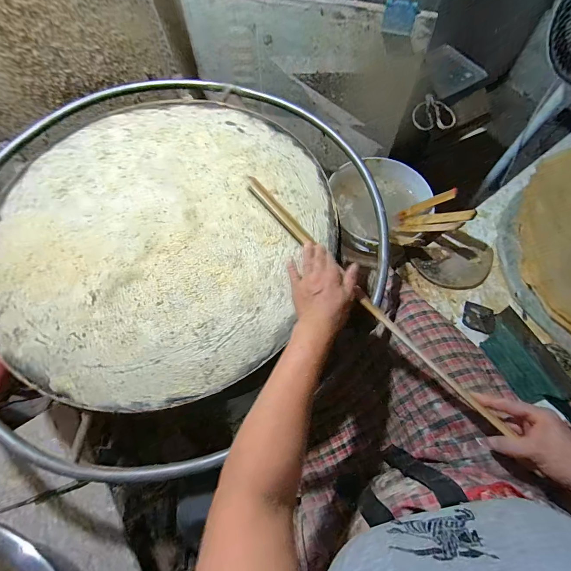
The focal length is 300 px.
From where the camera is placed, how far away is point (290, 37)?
0.745 metres

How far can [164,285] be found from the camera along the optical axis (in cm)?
50.8

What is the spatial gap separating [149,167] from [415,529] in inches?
26.56

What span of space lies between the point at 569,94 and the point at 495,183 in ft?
1.205

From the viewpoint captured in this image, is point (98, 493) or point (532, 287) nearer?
point (98, 493)

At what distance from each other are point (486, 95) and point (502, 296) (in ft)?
3.008

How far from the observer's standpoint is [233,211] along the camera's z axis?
1.846 ft

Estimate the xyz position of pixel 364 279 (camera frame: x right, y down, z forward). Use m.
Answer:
(0.183, -0.013, 0.699)

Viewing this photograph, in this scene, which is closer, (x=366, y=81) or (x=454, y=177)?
(x=366, y=81)

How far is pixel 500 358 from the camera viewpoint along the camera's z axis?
620 millimetres

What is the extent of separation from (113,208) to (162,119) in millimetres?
241

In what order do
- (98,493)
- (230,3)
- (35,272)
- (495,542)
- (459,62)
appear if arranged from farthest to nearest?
1. (459,62)
2. (230,3)
3. (98,493)
4. (35,272)
5. (495,542)

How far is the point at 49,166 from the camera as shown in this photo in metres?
0.619

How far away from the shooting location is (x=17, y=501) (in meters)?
0.567

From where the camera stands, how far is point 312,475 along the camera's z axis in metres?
0.569

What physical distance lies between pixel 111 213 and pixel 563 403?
0.942 metres

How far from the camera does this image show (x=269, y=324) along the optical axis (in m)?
0.483

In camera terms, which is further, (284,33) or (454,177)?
(454,177)

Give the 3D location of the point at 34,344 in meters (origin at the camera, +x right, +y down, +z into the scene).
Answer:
(-0.391, 0.092, 0.474)

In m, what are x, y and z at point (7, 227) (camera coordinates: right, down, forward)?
(-0.511, -0.107, 0.560)

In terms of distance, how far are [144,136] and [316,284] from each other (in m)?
0.502

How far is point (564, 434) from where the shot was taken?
1.172 feet

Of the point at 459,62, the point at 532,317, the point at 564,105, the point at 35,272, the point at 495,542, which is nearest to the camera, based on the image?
the point at 495,542
